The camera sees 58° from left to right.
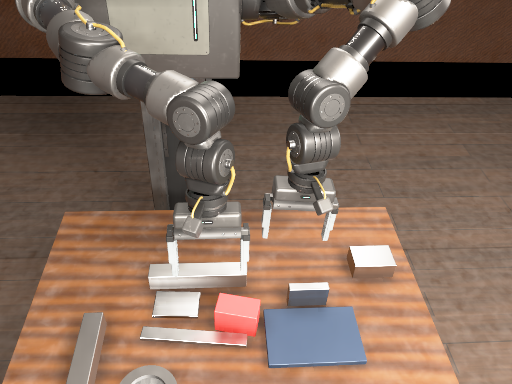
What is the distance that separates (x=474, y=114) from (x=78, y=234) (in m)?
2.811

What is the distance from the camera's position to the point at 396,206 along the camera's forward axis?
7.629 ft

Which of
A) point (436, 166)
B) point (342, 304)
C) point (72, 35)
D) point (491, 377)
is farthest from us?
point (436, 166)

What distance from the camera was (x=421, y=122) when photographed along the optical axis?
2964 mm

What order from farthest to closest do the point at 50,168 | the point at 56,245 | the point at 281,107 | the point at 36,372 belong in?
the point at 281,107 > the point at 50,168 > the point at 56,245 > the point at 36,372

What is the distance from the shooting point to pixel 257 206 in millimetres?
2283

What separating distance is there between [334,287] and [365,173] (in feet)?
5.373

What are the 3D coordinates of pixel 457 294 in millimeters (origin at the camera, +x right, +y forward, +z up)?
(839, 1915, -427)

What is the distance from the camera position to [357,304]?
945 millimetres

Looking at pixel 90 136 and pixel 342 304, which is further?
pixel 90 136

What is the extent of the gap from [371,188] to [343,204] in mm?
215

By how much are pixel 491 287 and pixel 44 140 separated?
7.942ft

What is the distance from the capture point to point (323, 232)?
91.0cm

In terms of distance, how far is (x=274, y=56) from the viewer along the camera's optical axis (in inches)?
140.47

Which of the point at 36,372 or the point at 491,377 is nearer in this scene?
the point at 36,372

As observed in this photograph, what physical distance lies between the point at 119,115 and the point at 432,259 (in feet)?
6.550

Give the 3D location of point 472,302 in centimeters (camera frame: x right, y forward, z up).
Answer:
(88.8, 188.7, -45.3)

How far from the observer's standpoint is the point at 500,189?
2.466 m

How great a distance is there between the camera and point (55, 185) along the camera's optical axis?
2.342 m

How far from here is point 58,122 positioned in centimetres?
279.0

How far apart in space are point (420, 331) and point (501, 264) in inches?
54.66

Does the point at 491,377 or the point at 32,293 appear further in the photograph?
the point at 32,293

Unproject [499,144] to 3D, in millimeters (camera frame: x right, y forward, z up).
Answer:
(1484, 2803, 289)
